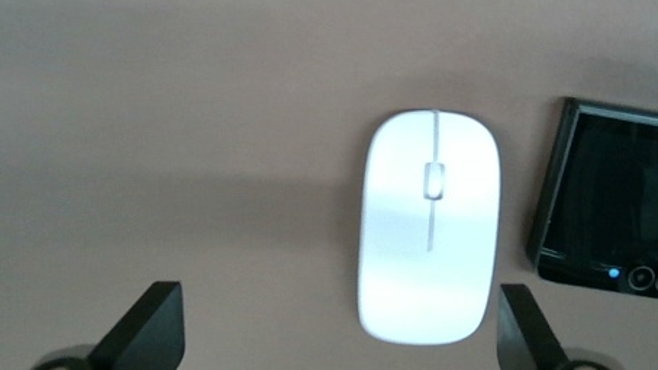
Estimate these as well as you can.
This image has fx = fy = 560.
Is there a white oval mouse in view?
yes
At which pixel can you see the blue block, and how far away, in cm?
This image doesn't seem to have a blue block in it.
